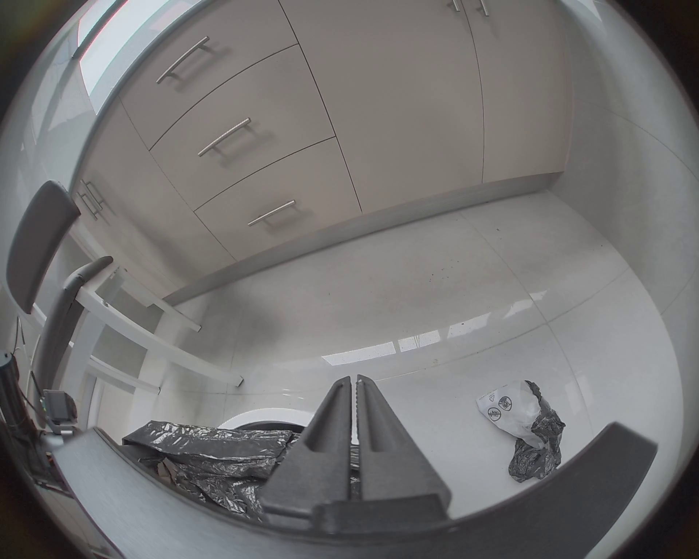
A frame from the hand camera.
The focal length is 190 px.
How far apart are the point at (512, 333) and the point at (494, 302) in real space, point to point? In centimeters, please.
about 7.7 centimeters
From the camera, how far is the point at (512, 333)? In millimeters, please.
about 297 millimeters
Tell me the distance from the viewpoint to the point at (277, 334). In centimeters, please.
about 48.6 centimeters
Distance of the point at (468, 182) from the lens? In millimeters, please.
about 442 millimeters
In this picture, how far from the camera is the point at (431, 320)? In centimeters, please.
about 37.9 centimeters
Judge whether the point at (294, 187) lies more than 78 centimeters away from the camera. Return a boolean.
false
